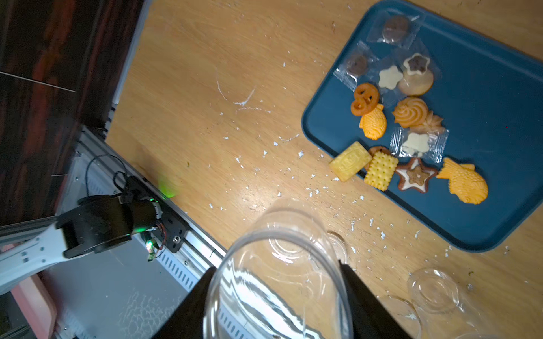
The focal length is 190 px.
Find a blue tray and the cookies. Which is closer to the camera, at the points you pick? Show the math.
Blue tray: pixel (484, 102), depth ~ 24.9 cm
Cookies: pixel (379, 126), depth ~ 27.5 cm
Comparison: 24.9 < 27.5
Closer to the camera: blue tray
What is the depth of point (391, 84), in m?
0.28
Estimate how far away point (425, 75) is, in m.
0.26
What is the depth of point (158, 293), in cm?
43.9
